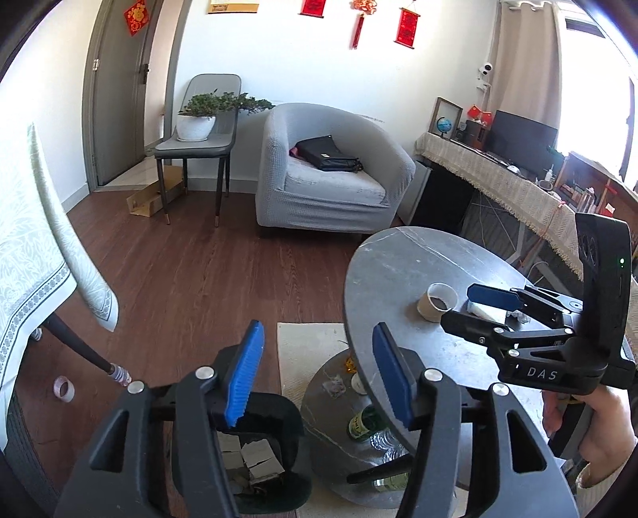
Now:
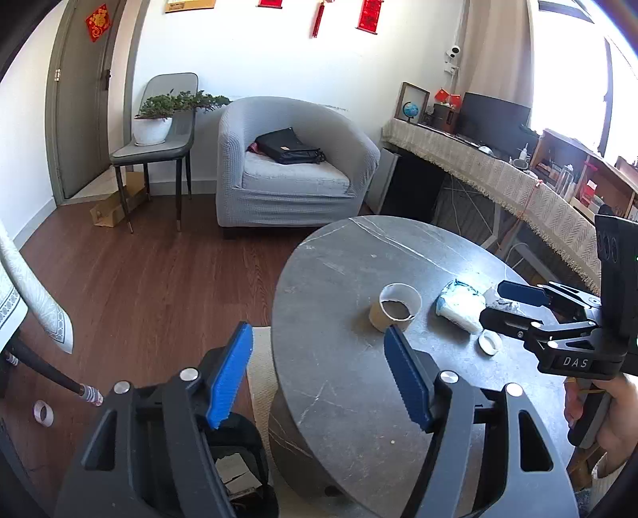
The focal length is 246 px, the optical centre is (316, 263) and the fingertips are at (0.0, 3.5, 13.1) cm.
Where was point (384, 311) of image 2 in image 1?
[432, 304]
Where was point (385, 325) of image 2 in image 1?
[431, 314]
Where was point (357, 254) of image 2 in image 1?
[406, 258]
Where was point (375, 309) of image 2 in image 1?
[423, 302]
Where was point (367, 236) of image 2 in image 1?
[411, 244]
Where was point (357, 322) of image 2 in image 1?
[409, 311]
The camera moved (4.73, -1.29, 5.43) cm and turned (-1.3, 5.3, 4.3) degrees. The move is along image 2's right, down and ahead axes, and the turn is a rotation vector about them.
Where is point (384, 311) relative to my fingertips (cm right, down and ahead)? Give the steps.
Same point in image 1: (432, 304)
Lens distortion: too large to triangulate
Depth ≈ 20.6 cm
Right of the camera ≈ 5.9 cm
Down from the camera ≈ 4.1 cm
Offset = (right, down, depth) − fingertips = (5.9, 4.1, 20.6) − (0.0, 3.5, 13.1) = (5.9, 0.6, 7.5) cm
Would the fingertips close on that exact spot? no
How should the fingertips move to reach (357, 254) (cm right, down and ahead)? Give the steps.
Same point in image 1: (406, 258)
Lens distortion: too large to triangulate
Depth ≈ 30.5 cm
Right of the camera = (x − centre x) × depth ÷ focal length = (357 − 316) × 30.5 ÷ 246 = 5.1 cm
Down from the camera = (y − centre y) × depth ÷ focal length = (254 − 263) × 30.5 ÷ 246 = -1.1 cm
Offset = (right, down, depth) − fingertips = (5.1, -1.1, 30.5) − (0.0, 3.5, 13.1) = (5.1, -4.6, 17.4) cm
Would the fingertips close on that exact spot? no
